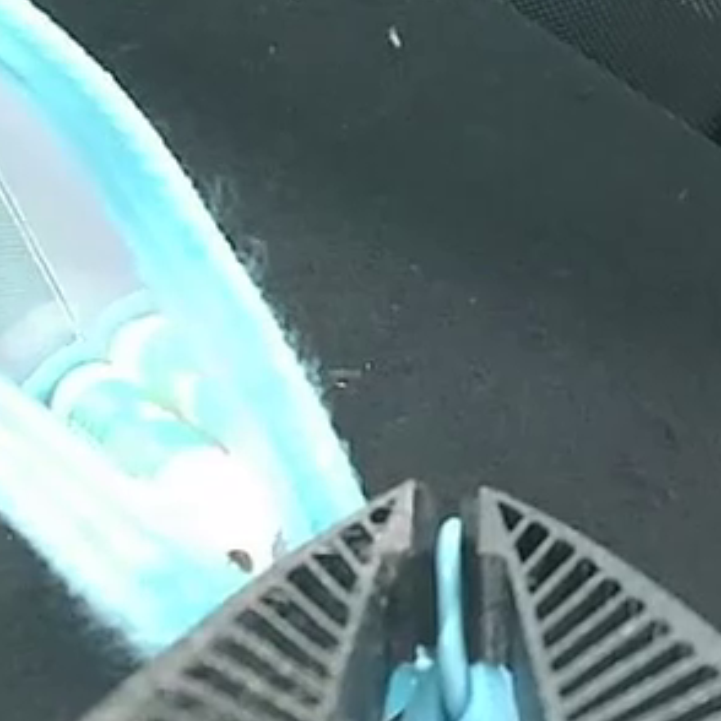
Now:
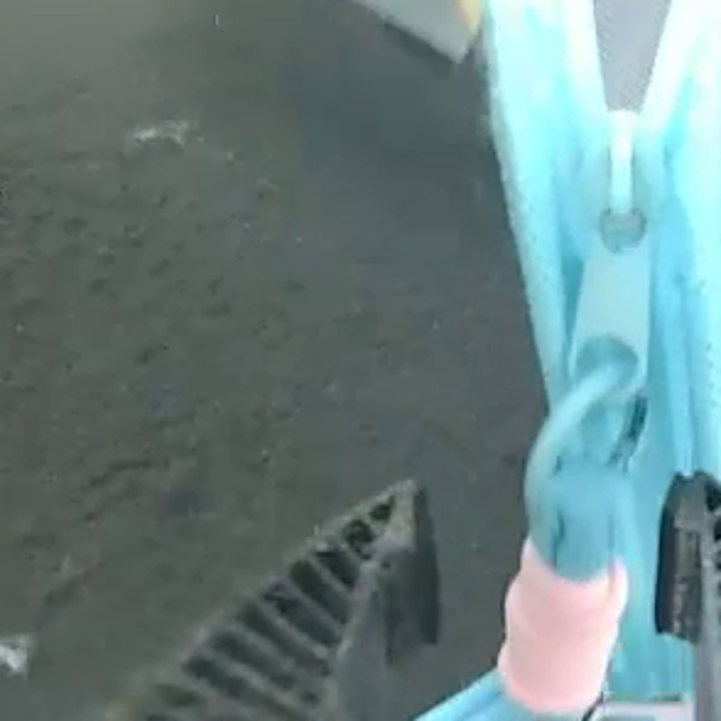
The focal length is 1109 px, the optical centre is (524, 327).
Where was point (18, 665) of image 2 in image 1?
out of view
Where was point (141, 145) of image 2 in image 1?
out of view
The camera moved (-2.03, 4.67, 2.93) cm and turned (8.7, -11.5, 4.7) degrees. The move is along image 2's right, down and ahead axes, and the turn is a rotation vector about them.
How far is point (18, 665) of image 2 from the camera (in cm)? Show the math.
In image 1: out of view, so can't triangulate
Depth by eye ≈ 26.2 cm
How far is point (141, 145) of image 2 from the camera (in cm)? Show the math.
In image 1: out of view, so can't triangulate
Depth by eye ≈ 37.8 cm
